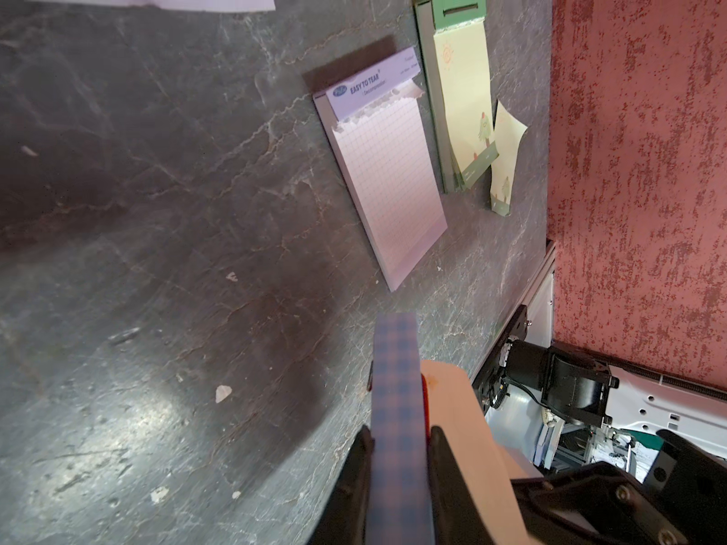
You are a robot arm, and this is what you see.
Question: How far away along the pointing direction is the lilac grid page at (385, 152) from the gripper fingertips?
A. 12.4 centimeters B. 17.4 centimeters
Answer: B

